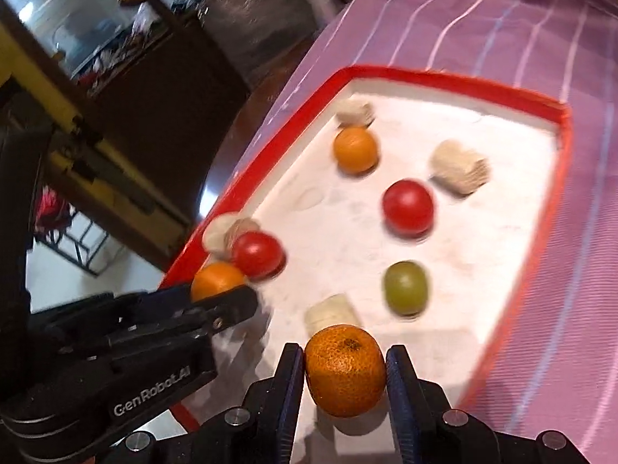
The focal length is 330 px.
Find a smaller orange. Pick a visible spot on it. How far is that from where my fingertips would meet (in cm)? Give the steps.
Where the fingertips would meet: at (344, 358), depth ≈ 12.9 cm
Smaller orange: at (357, 150), depth ≈ 21.8 cm
Ahead = object depth - fingertip depth = 21.8 - 12.9 = 8.9 cm
Right of the fingertips ≈ 1.0 cm
Down from the fingertips ≈ -11.5 cm
Distance = sqrt(ahead^2 + right^2 + down^2) = sqrt(8.9^2 + 1.0^2 + (-11.5)^2) = 14.6 cm
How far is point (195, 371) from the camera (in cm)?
10.3
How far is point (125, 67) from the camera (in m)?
0.725
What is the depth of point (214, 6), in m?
0.461
